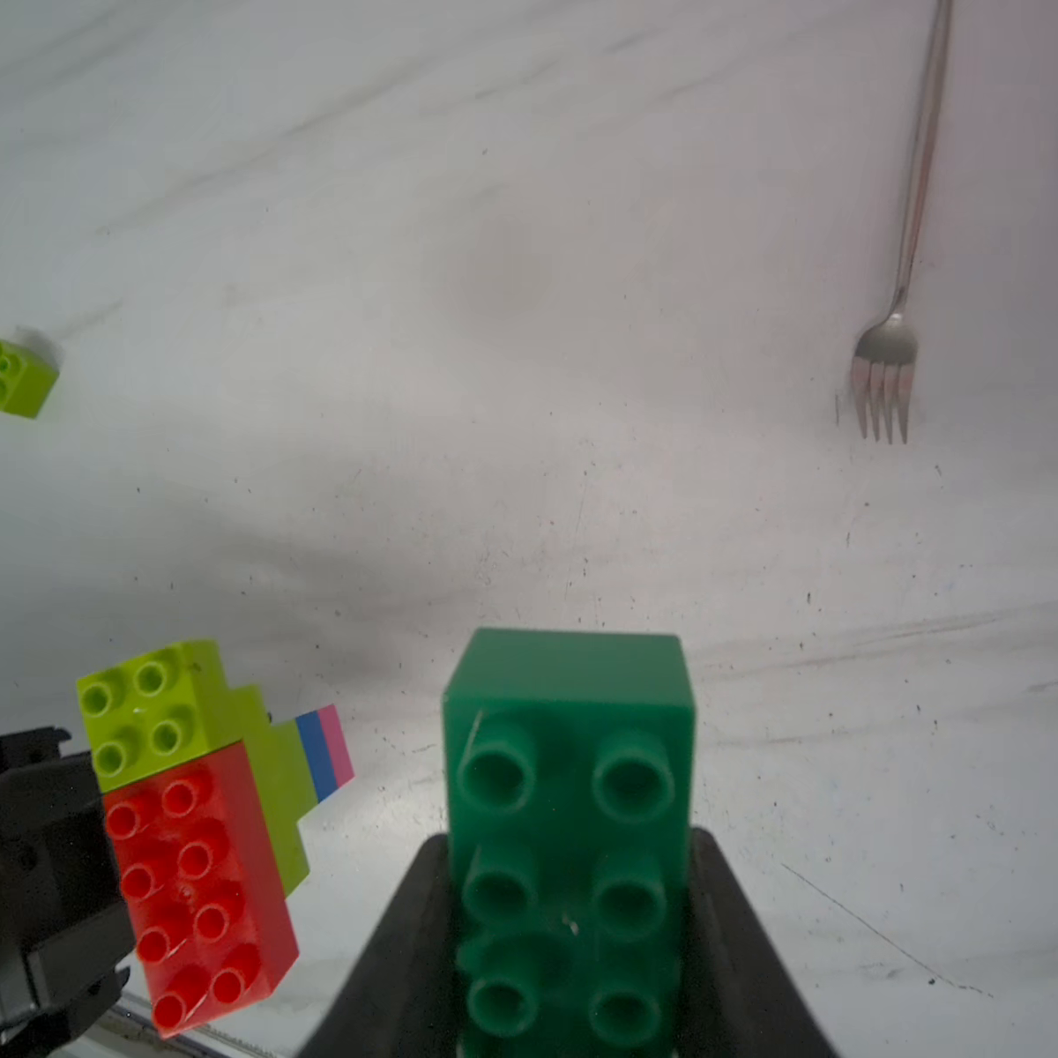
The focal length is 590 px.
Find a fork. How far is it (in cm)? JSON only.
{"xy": [884, 358], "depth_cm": 28.5}
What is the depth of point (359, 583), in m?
0.32
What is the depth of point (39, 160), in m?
0.38
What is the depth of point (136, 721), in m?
0.17
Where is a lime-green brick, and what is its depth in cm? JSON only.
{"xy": [9, 376], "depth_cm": 34.5}
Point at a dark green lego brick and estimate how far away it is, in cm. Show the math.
Location: (567, 711)
Endpoints: (450, 843), (687, 843)
Size in pixels = 687 − 450 = 237 px
True size ≈ 3.1 cm
Depth = focal length × true size ÷ size in pixels = 590 × 3.1 ÷ 237 = 7.7 cm
